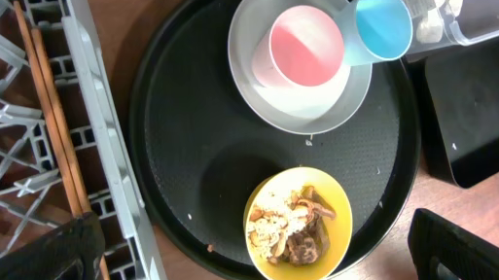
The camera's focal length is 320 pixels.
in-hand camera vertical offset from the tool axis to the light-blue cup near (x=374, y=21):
up: 1.0 centimetres
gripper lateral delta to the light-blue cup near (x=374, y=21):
right: 13.7 centimetres
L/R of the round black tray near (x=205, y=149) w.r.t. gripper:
left
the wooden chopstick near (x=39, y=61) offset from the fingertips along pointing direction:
19.6 centimetres
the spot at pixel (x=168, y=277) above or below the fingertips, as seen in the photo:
below
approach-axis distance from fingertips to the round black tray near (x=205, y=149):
22.0 centimetres
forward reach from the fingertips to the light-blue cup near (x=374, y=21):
30.7 centimetres
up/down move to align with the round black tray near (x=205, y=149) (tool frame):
down: 11.0 centimetres
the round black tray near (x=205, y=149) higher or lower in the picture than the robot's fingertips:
higher
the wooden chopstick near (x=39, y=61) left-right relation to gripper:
left
